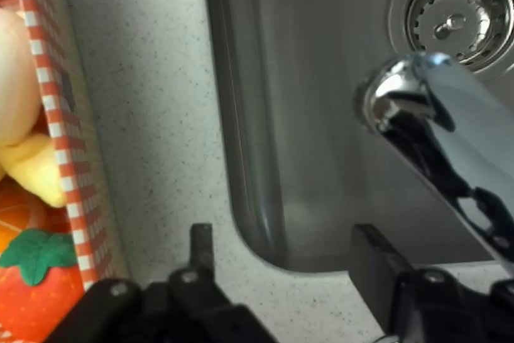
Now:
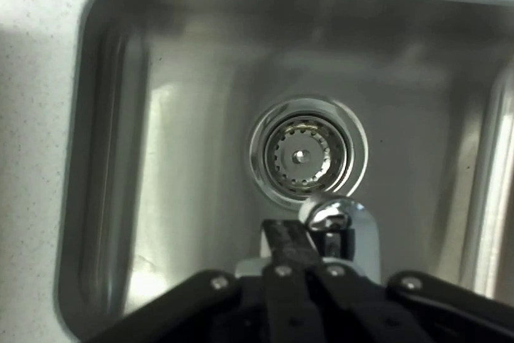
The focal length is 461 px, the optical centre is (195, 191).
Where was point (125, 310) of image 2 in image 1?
[290, 242]
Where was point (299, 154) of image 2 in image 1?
[448, 22]
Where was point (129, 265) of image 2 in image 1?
[281, 191]
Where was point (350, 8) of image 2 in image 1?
out of view
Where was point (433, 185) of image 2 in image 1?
out of view
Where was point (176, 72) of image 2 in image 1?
out of view
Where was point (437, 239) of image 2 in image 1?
out of view
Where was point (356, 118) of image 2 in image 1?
out of view
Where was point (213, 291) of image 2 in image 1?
on the gripper
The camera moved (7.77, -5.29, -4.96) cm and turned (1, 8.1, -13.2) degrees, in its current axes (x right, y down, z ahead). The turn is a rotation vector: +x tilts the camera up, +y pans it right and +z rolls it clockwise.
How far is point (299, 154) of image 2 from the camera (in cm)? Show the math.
Match in image 1: (448, 22)
Lens distortion: small
Without the rotation = (448, 22) rotated by (-1, -8.1, 13.2) degrees = (396, 93)
Disparity in x = 396 - 299 = 97 px
Pixels from centre = 396 - 195 = 201 px
Depth = (focal length * move right - pixels from centre * move ahead) / disparity = (461 * 7.77 - 201 * (-4.96)) / 97 = (3581.97 - (-996.96)) / 97 = 4578.93 / 97 = 47.2 cm
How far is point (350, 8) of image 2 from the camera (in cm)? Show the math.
Match in image 1: out of view, so can't triangulate
Depth ~ 34.3 cm
